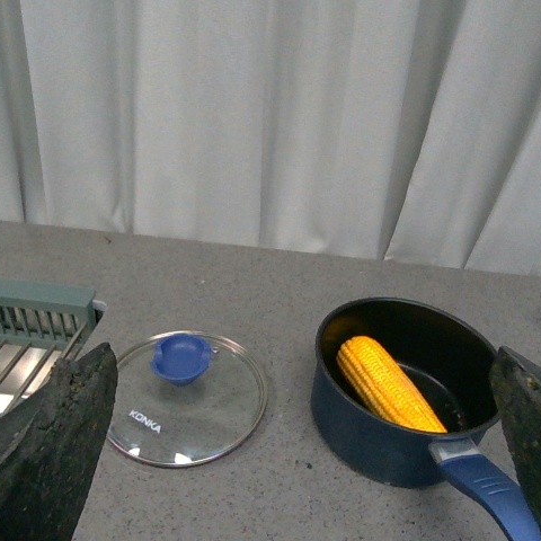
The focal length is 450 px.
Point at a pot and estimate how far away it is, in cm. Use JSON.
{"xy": [448, 360], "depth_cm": 46.1}
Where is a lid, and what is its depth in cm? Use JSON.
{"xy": [189, 402], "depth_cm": 45.1}
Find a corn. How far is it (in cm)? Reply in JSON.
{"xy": [386, 389], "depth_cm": 40.9}
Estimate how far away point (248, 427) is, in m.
0.430
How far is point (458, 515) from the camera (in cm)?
36.9
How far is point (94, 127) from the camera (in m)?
0.645
